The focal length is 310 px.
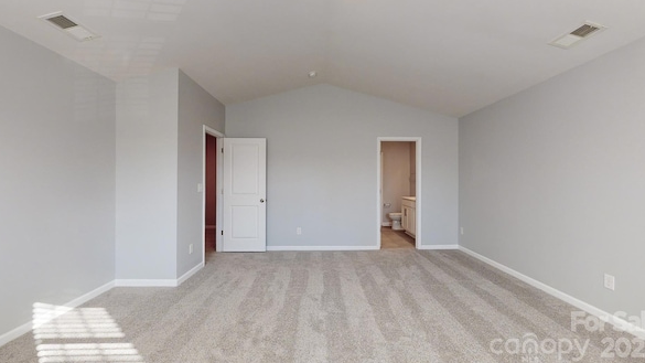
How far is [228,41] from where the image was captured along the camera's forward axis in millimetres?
3264

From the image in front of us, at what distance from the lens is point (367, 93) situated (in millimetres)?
5325

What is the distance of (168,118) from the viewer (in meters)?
3.63

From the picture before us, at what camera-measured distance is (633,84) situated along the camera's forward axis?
2383 mm

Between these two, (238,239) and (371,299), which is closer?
(371,299)

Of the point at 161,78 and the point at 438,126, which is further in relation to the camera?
the point at 438,126

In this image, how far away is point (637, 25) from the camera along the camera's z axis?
2188mm

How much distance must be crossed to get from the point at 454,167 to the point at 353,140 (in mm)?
1872

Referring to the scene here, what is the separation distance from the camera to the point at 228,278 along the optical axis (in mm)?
3859

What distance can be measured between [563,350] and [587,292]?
39.3 inches

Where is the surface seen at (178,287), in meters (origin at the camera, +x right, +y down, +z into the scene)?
(-1.63, 1.20, 3.58)

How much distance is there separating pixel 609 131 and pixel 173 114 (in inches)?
171

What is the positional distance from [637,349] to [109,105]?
5.27 m

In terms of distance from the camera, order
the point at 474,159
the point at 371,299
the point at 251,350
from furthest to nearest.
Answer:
1. the point at 474,159
2. the point at 371,299
3. the point at 251,350

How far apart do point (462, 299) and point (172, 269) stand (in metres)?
3.19

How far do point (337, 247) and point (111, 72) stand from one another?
3.99 meters

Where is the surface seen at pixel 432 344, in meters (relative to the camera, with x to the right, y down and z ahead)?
(0.81, 1.20, 2.26)

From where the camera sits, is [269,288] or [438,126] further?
[438,126]

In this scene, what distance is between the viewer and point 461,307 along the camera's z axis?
9.53 feet

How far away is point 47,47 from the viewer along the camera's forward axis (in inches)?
108

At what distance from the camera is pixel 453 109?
5.02 metres

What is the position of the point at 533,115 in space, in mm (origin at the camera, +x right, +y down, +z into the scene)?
(2468, -776, 3527)

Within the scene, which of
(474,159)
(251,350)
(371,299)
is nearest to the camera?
(251,350)
